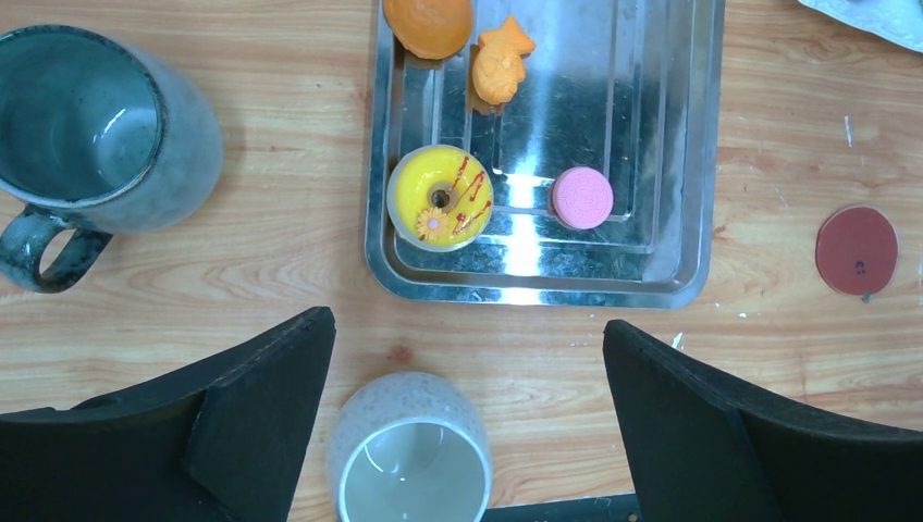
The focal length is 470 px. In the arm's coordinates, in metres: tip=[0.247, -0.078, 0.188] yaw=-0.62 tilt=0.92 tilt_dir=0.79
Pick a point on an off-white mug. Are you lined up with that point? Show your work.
Off-white mug: at (408, 454)
Spot straight below the gripper: (417, 301)
Gap right in the image ≈ -0.004 m
Gap up in the image ≈ -0.103 m
Image right, in the arm's axes = (cos(yaw), sin(yaw)) = (cos(-0.62), sin(-0.62)) = (0.814, -0.581)
Image up, in the arm's axes = (-sin(yaw), cos(yaw)) = (0.581, 0.814)
Move = gap right × image right + gap up × image up = -0.004 × (0.814, -0.581) + (-0.103) × (0.581, 0.814) = (-0.063, -0.082) m
Target = tip + move = (0.247, -0.078) + (-0.063, -0.082) = (0.184, -0.160) m
Distance to move = √((-0.063)² + (-0.082)²) = 0.103 m
Lined up (within 0.02 m)? 0.103 ≥ 0.02, so no
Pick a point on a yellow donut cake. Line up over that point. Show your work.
Yellow donut cake: at (440, 189)
Spot straight below the gripper: (417, 301)
Gap right in the image ≈ 0.010 m
Gap up in the image ≈ 0.071 m
Image right, in the arm's axes = (cos(yaw), sin(yaw)) = (cos(-0.62), sin(-0.62)) = (0.814, -0.581)
Image up, in the arm's axes = (-sin(yaw), cos(yaw)) = (0.581, 0.814)
Move = gap right × image right + gap up × image up = 0.010 × (0.814, -0.581) + 0.071 × (0.581, 0.814) = (0.049, 0.052) m
Target = tip + move = (0.247, -0.078) + (0.049, 0.052) = (0.296, -0.026) m
Distance to move = √(0.049² + 0.052²) = 0.071 m
Lined up before moving (within 0.02 m)? 0.071 ≥ 0.02, so no
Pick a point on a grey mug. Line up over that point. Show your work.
Grey mug: at (113, 146)
Spot straight below the gripper: (417, 301)
Gap right in the image ≈ -0.185 m
Gap up in the image ≈ 0.090 m
Image right, in the arm's axes = (cos(yaw), sin(yaw)) = (cos(-0.62), sin(-0.62)) = (0.814, -0.581)
Image up, in the arm's axes = (-sin(yaw), cos(yaw)) = (0.581, 0.814)
Move = gap right × image right + gap up × image up = -0.185 × (0.814, -0.581) + 0.090 × (0.581, 0.814) = (-0.098, 0.181) m
Target = tip + move = (0.247, -0.078) + (-0.098, 0.181) = (0.149, 0.103) m
Distance to move = √((-0.098)² + 0.181²) = 0.206 m
Lined up before moving (within 0.02 m)? 0.206 ≥ 0.02, so no
